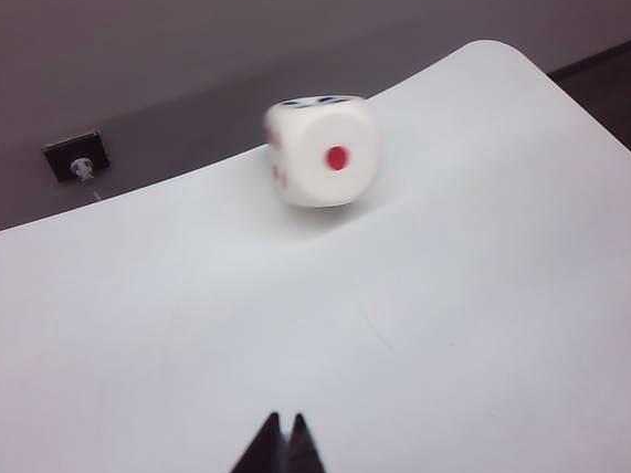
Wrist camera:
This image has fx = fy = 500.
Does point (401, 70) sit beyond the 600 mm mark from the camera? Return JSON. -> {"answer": true}
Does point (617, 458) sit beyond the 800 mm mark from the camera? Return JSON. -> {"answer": false}
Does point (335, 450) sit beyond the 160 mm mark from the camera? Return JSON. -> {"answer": true}
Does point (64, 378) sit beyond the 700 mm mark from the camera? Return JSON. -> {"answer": false}
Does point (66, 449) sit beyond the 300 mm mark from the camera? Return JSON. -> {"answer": true}
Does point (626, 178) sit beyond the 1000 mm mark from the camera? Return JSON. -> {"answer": false}
